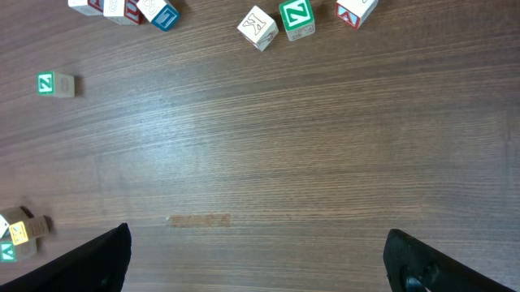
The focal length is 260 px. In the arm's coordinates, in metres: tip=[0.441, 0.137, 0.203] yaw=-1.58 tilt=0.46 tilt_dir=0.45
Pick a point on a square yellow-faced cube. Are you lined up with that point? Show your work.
Square yellow-faced cube: at (17, 228)
Where the gripper would land: (298, 173)
Gap right in the image ≈ -0.385 m
Gap up in the image ≈ -0.088 m
Image right, in the arm's axes = (cos(yaw), sin(yaw)) = (cos(-1.58), sin(-1.58)) = (-0.009, -1.000)
Image up, in the arm's axes = (-sin(yaw), cos(yaw)) = (1.000, -0.009)
Move = gap right × image right + gap up × image up = -0.385 × (-0.009, -1.000) + (-0.088) × (1.000, -0.009) = (-0.085, 0.386) m
Goal = tip + move = (0.441, 0.137) + (-0.085, 0.386) = (0.356, 0.523) m
Length of the move = √((-0.085)² + 0.386²) = 0.395 m
Lined up (within 0.02 m)? 0.395 ≥ 0.02, so no
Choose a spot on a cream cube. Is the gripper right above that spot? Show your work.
Cream cube: at (257, 27)
Where the gripper would land: (298, 173)
Gap right in the image ≈ -0.041 m
Gap up in the image ≈ 0.155 m
Image right, in the arm's axes = (cos(yaw), sin(yaw)) = (cos(-1.58), sin(-1.58)) = (-0.009, -1.000)
Image up, in the arm's axes = (-sin(yaw), cos(yaw)) = (1.000, -0.009)
Move = gap right × image right + gap up × image up = -0.041 × (-0.009, -1.000) + 0.155 × (1.000, -0.009) = (0.155, 0.040) m
Goal = tip + move = (0.441, 0.137) + (0.155, 0.040) = (0.596, 0.177) m
Length of the move = √(0.155² + 0.040²) = 0.160 m
Lined up (within 0.02 m)? 0.160 ≥ 0.02, so no
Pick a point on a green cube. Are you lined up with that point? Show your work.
Green cube: at (295, 17)
Where the gripper would land: (298, 173)
Gap right in the image ≈ -0.001 m
Gap up in the image ≈ 0.161 m
Image right, in the arm's axes = (cos(yaw), sin(yaw)) = (cos(-1.58), sin(-1.58)) = (-0.009, -1.000)
Image up, in the arm's axes = (-sin(yaw), cos(yaw)) = (1.000, -0.009)
Move = gap right × image right + gap up × image up = -0.001 × (-0.009, -1.000) + 0.161 × (1.000, -0.009) = (0.161, 0.000) m
Goal = tip + move = (0.441, 0.137) + (0.161, 0.000) = (0.602, 0.137) m
Length of the move = √(0.161² + 0.000²) = 0.161 m
Lined up (within 0.02 m)? 0.161 ≥ 0.02, so no
